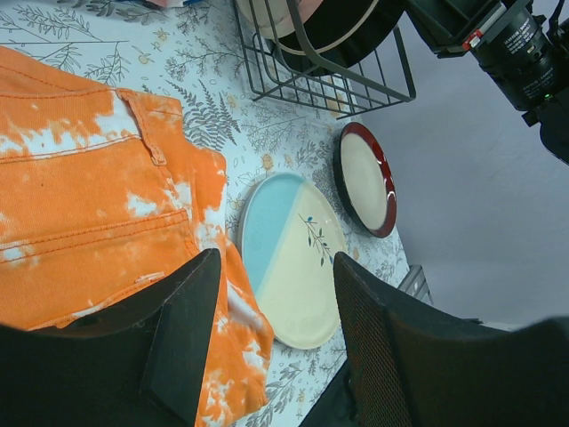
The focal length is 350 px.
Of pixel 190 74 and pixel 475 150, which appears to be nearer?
pixel 190 74

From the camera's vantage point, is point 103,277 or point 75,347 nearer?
point 75,347

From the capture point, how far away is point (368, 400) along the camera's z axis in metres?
0.088

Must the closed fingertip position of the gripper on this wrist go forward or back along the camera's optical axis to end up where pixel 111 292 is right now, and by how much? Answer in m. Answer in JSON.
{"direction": "forward", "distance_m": 0.069}

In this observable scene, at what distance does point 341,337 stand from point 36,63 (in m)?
0.433

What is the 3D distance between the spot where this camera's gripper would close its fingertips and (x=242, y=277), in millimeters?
185

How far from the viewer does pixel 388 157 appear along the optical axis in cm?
71.4

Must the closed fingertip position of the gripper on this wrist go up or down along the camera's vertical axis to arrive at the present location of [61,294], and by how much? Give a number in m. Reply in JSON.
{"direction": "down", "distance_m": 0.026}

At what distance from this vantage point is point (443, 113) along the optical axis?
63.9 cm

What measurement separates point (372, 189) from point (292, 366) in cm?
36.3

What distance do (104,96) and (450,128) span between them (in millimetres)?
600

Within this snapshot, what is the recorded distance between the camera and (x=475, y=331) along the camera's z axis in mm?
66

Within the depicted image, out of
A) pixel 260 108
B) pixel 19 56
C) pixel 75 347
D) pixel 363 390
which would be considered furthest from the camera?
pixel 260 108

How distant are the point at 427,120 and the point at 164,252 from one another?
0.584 meters

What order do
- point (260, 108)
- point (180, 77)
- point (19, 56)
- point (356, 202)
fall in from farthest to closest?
point (356, 202) > point (260, 108) > point (180, 77) > point (19, 56)

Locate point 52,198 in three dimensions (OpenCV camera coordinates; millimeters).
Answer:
(-131, -10, 201)

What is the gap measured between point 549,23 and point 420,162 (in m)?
0.343

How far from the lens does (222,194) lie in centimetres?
31.6

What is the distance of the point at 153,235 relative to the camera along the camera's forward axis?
0.809ft

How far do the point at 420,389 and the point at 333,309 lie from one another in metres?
0.408

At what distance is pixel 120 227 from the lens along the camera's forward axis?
23.0cm

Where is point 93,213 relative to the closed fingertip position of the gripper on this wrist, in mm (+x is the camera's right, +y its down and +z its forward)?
(-114, -20, 69)

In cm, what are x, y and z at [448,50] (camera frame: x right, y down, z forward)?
(17.5, -17.0, 35.4)

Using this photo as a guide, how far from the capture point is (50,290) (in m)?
0.192

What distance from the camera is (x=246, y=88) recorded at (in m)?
0.424

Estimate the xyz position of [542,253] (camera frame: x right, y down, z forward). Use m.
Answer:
(0.472, 0.066, 0.613)

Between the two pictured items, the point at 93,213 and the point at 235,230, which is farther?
the point at 235,230
